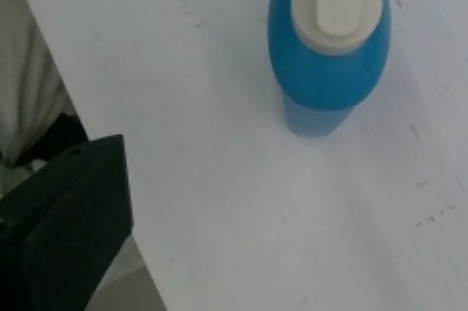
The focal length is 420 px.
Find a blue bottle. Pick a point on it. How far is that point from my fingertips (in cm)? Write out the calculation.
Where the fingertips would meet: at (312, 152), depth ≈ 11.2 cm
Blue bottle: at (328, 8), depth ≈ 14.0 cm
Ahead = object depth - fingertip depth = 14.0 - 11.2 = 2.8 cm
Right of the fingertips ≈ 0.8 cm
Down from the fingertips ≈ -4.7 cm
Distance = sqrt(ahead^2 + right^2 + down^2) = sqrt(2.8^2 + 0.8^2 + (-4.7)^2) = 5.5 cm
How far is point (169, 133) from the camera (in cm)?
33.7
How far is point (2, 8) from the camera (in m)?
0.483
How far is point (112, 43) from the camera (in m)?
0.344
